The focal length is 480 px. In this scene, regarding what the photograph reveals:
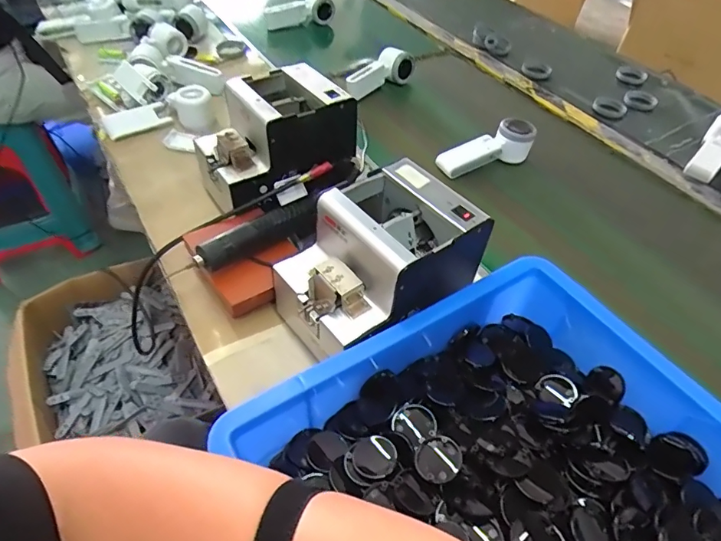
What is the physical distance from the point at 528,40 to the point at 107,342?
3.577ft

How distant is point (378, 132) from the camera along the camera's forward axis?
0.75 meters

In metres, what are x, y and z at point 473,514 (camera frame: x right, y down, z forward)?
(0.087, 0.186, 0.363)

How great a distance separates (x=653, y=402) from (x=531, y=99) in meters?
0.67

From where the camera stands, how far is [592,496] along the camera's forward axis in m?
0.38

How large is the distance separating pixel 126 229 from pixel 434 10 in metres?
1.22

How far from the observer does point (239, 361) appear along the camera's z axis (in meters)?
0.51

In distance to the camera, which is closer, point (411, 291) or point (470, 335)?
point (411, 291)

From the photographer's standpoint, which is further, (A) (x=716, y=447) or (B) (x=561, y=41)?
(B) (x=561, y=41)

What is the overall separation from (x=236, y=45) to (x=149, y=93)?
27.7cm

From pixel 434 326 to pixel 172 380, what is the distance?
63.6 cm

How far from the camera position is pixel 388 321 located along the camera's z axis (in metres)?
0.45

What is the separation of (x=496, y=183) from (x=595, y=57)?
55.9 cm

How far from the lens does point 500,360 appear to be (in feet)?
1.57

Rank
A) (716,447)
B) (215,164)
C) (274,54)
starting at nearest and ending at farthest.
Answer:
(716,447)
(215,164)
(274,54)

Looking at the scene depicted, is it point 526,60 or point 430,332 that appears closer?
point 430,332

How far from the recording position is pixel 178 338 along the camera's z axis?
0.94 meters

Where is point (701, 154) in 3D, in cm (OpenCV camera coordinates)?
(56.7, -19.3, 79.0)

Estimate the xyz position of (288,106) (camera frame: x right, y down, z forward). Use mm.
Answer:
(-92, -209, 607)

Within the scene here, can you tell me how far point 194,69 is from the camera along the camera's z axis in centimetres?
81.7

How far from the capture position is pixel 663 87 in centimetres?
101.8

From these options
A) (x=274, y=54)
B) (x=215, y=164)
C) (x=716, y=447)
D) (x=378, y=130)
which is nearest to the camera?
(x=716, y=447)

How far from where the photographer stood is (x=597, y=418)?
1.394 ft
